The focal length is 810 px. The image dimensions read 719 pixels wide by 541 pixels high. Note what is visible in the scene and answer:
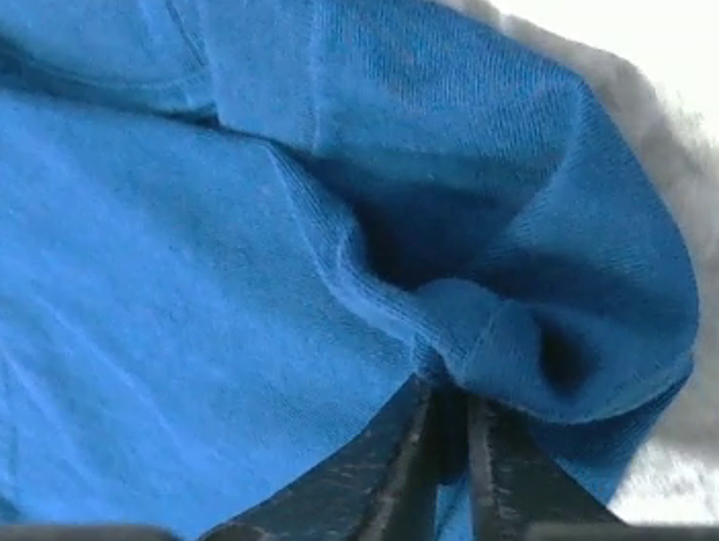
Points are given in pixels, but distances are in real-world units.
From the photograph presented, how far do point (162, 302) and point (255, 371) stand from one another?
2.8 centimetres

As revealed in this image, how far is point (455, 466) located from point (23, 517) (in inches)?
7.85

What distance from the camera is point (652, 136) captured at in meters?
0.11

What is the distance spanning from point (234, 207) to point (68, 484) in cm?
13.6

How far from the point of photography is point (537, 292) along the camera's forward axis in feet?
0.42

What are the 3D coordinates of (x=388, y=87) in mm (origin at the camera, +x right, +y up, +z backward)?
(5, 29, -130)

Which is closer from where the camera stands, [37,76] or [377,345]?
[377,345]

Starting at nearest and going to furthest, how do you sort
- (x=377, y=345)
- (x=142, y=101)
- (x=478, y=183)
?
(x=478, y=183) < (x=377, y=345) < (x=142, y=101)

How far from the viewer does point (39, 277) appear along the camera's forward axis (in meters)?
0.22

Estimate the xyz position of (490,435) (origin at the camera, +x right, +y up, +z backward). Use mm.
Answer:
(18, -22, -108)

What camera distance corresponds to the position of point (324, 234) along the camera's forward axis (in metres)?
0.15

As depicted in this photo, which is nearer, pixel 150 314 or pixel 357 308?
pixel 357 308

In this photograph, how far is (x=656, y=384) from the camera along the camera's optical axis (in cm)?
11.8

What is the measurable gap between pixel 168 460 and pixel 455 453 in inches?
4.23

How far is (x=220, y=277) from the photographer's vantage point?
174 millimetres

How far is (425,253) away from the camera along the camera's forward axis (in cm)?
14.2

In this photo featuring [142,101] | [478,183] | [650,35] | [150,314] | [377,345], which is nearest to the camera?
[650,35]

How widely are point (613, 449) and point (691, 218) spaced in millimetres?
42

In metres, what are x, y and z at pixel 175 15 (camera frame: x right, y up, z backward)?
(-0.034, 0.048, -0.159)

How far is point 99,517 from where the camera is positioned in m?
0.25

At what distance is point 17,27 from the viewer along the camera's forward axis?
19.1 cm

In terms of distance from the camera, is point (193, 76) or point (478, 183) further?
point (193, 76)
